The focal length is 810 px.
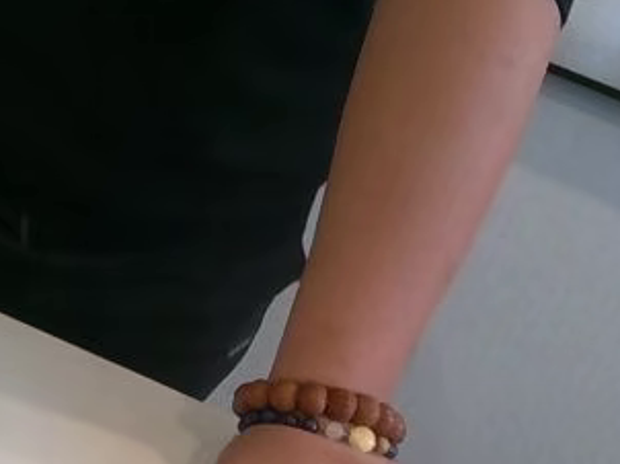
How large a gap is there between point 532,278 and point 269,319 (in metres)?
0.399

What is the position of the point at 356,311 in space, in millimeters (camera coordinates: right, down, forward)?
(19, 34, 351)

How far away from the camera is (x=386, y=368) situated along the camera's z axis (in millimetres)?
354

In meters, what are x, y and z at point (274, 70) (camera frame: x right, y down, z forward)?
(-0.022, -0.090, 0.474)

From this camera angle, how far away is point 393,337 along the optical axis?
353mm

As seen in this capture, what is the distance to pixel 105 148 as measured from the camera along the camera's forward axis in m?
0.483

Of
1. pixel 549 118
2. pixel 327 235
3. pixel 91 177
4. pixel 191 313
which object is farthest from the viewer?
pixel 549 118

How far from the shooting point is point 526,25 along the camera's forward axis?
0.376 metres

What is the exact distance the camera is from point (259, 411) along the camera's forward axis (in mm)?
341

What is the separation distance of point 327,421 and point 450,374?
993 mm

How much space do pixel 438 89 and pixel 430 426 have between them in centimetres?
103.1

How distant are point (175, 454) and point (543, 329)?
977 mm

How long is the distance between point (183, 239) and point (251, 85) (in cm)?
11.3

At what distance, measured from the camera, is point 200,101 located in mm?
469

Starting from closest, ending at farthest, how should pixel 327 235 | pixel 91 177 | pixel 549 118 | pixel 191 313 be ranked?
1. pixel 327 235
2. pixel 91 177
3. pixel 191 313
4. pixel 549 118

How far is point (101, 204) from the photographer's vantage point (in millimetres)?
500

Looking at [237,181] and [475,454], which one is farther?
[475,454]

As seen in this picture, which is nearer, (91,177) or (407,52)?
(407,52)

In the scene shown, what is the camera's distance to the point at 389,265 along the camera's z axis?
354 millimetres

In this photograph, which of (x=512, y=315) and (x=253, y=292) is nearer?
(x=253, y=292)

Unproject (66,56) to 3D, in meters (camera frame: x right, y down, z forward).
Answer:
(-0.138, -0.100, 0.460)

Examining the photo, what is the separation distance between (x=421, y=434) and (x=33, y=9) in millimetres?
1037

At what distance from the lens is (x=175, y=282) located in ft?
1.794
